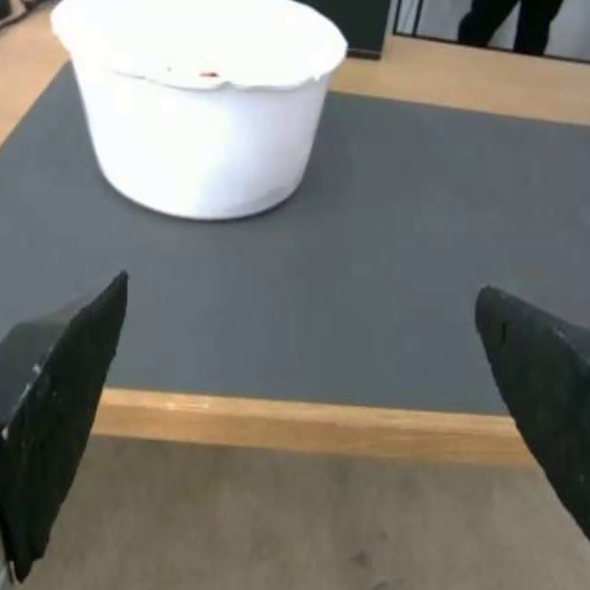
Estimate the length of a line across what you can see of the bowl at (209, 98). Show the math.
Real span ≈ 18.0 cm
Opposite edges: (83, 106), (327, 91)
Span in the image = √((327 − 83)² + (106 − 91)²) = 244 px
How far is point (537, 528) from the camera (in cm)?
106.8
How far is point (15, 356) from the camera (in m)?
0.09
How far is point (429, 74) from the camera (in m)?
0.66
